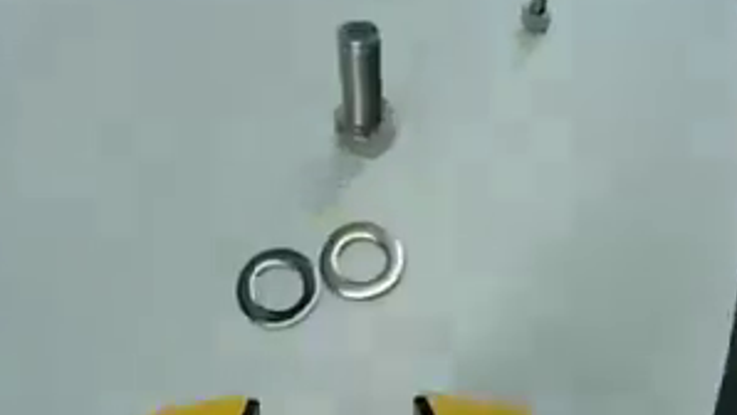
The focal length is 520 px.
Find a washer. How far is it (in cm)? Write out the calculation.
Pixel: (357, 233)
Edge pixels: (320, 261), (404, 261)
Size in the image = 404 - 320 = 84 px
True size ≈ 3.8 cm
Depth = focal length × true size / size in the image = 520 × 3.8 / 84 = 23.5 cm
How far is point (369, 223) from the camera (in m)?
0.242
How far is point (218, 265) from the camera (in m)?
0.237
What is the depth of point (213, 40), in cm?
33.5
